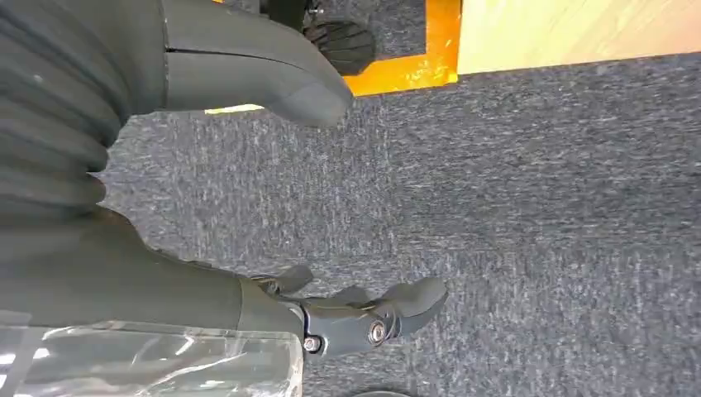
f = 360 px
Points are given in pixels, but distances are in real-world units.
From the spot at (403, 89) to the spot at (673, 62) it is 41 centimeters.
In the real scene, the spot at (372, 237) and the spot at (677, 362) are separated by 54 centimeters, point to point.
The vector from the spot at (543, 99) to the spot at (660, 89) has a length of 17 centimeters.
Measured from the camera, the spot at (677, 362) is 58 centimeters away.
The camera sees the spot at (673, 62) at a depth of 54 centimeters.
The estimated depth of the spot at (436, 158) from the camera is 63 centimeters.
